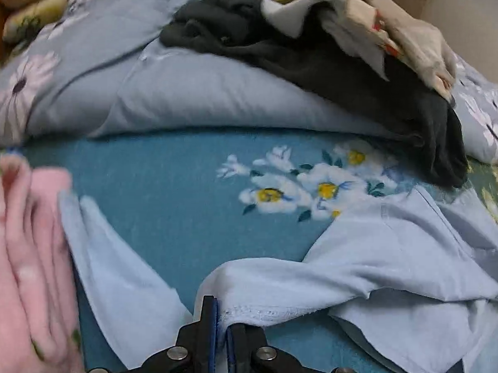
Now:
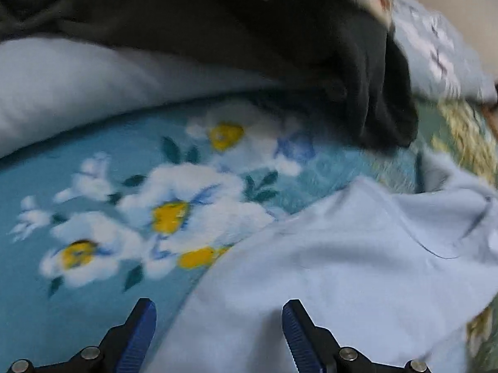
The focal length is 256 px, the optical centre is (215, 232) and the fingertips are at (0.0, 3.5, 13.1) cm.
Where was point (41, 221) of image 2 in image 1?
[242, 171]
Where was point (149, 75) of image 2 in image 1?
[321, 110]
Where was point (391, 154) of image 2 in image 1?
[449, 190]
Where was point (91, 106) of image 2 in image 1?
[287, 117]
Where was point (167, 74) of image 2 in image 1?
[330, 113]
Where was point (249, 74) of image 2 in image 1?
[370, 123]
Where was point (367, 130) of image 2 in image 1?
[435, 170]
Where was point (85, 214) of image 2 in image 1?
[275, 175]
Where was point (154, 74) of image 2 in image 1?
[323, 110]
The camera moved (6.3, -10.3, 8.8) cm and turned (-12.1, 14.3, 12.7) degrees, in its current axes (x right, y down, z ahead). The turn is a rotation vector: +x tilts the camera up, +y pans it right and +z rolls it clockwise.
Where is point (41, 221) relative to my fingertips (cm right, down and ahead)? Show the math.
Match in image 1: (242, 171)
Lens distortion: too large to triangulate
Depth ≈ 14.1 cm
Right of the camera ≈ -11.5 cm
Down from the camera ≈ -0.8 cm
Offset = (right, down, depth) - fingertips = (-11.5, -0.8, 14.1) - (0.0, 3.5, 13.1) = (-11.5, -4.3, 1.0) cm
Would the fingertips close on that exact spot? no
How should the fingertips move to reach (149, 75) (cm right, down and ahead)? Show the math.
Match in image 1: (321, 110)
Lens distortion: too large to triangulate
Depth ≈ 14.3 cm
Right of the camera ≈ -4.4 cm
Down from the camera ≈ -10.5 cm
Offset = (right, down, depth) - fingertips = (-4.4, -10.5, 14.3) - (0.0, 3.5, 13.1) = (-4.4, -14.0, 1.2) cm
Would the fingertips close on that exact spot? no
